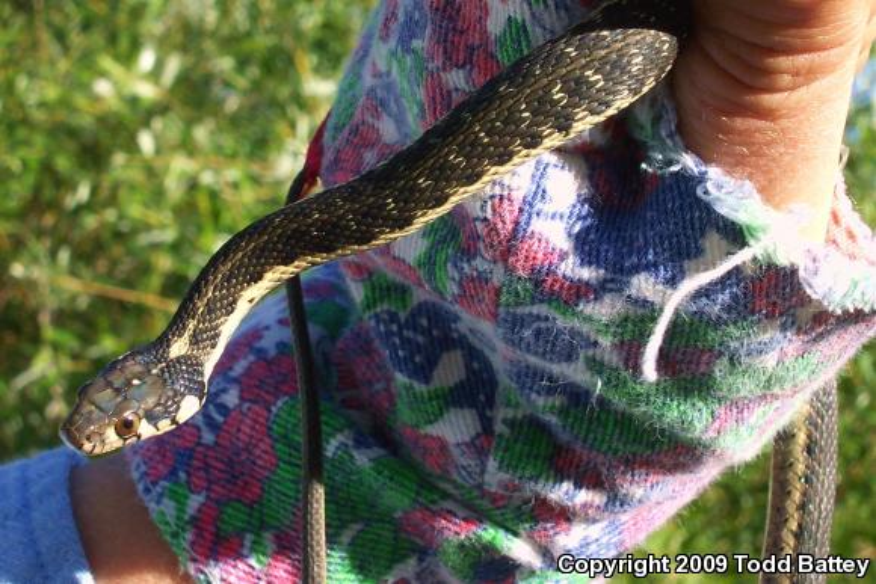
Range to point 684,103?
31.1cm
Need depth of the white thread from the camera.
30.8cm
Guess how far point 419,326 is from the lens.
35.3cm
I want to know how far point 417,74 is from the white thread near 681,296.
7.5cm
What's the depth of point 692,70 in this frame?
30.9cm
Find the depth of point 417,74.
33.5cm
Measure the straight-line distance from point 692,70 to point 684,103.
0.7cm
